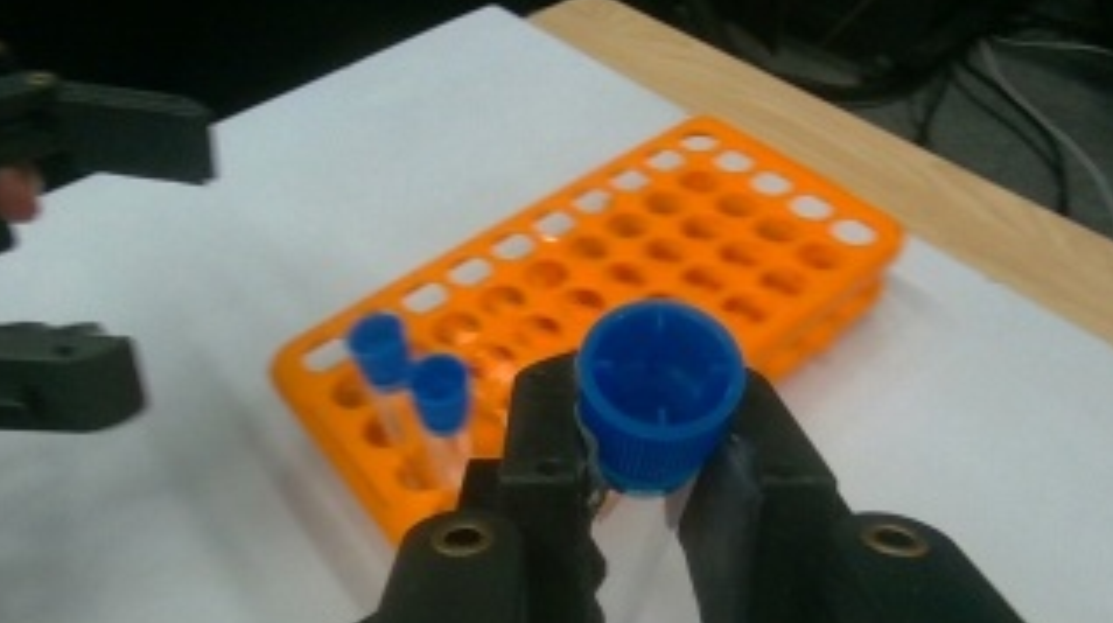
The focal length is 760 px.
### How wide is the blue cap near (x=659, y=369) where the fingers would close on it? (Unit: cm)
About 1.7 centimetres.

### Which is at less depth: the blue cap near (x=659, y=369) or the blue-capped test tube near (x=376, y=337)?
The blue cap.

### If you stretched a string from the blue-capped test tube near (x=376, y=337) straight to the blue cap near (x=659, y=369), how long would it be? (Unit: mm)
About 129 millimetres.

